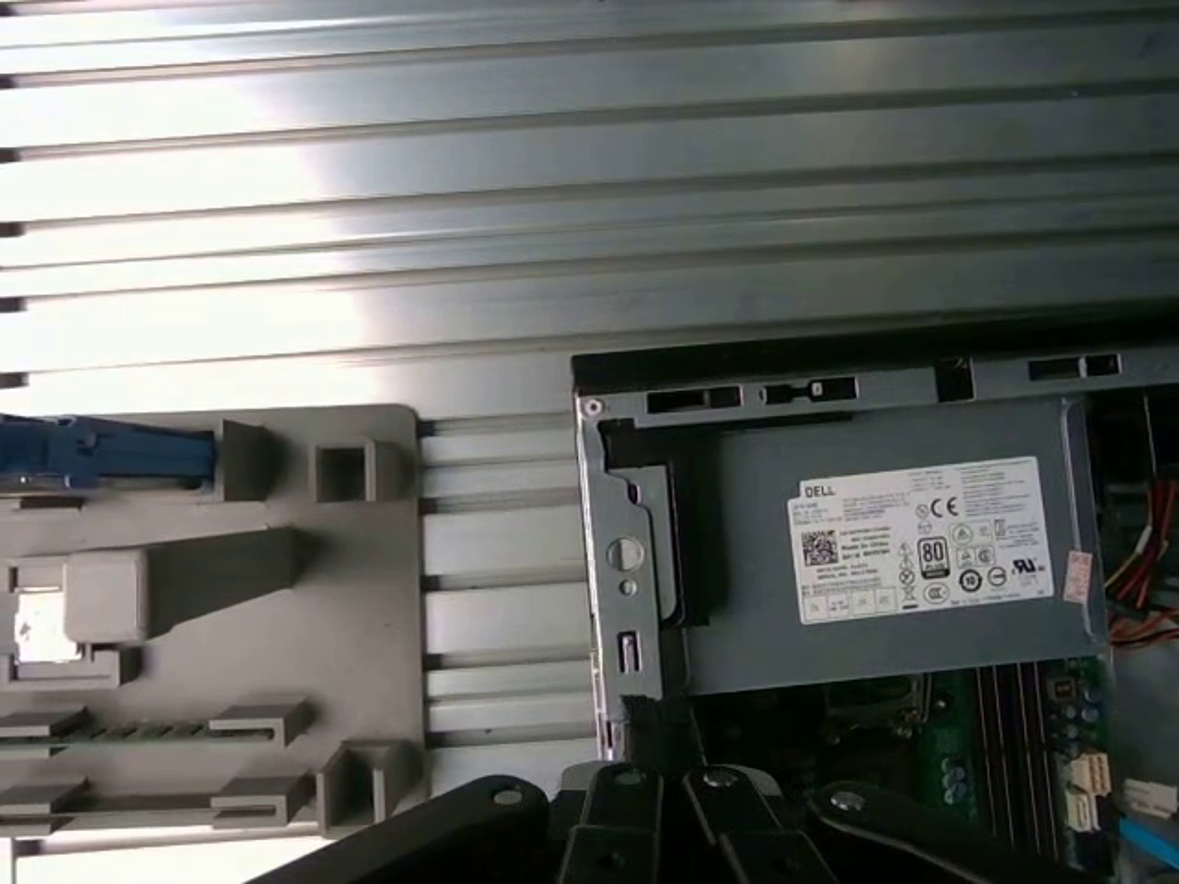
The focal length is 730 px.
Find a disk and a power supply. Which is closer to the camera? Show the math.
Disk: at (113, 455), depth ≈ 25.8 cm
Power supply: at (887, 553), depth ≈ 21.6 cm
Compare the depths: 21.6 < 25.8
Answer: power supply
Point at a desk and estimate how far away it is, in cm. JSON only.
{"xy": [553, 185], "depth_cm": 37.9}
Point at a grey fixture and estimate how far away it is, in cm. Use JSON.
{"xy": [350, 608], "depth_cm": 36.5}
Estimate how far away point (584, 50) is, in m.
0.381
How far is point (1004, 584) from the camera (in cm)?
21.6
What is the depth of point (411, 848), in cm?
9.2
